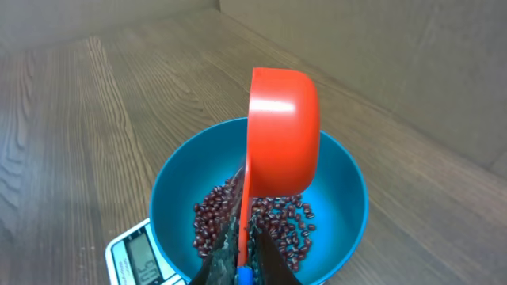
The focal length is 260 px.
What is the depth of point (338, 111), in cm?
43.2
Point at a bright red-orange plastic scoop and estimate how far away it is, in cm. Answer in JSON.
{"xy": [283, 119], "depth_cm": 9.8}
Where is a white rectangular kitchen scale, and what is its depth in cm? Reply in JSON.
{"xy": [138, 266], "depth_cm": 24.7}
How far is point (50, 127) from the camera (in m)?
0.449
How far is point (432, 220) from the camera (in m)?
0.281
